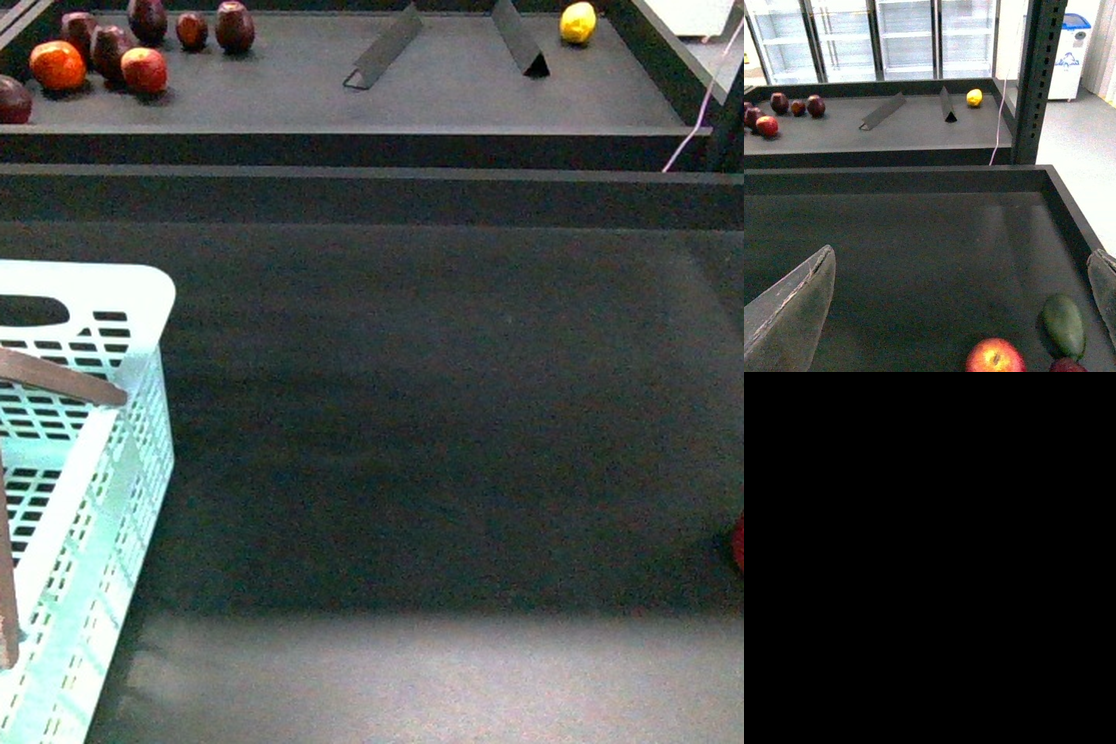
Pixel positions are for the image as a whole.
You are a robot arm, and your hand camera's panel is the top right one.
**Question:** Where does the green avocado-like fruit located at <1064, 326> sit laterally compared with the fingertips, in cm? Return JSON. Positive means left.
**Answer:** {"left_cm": -18.2}

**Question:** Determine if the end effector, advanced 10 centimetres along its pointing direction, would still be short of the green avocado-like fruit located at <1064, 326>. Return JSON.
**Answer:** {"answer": true}

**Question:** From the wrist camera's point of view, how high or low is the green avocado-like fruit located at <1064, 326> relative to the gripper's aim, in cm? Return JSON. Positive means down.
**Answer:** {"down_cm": 33.6}

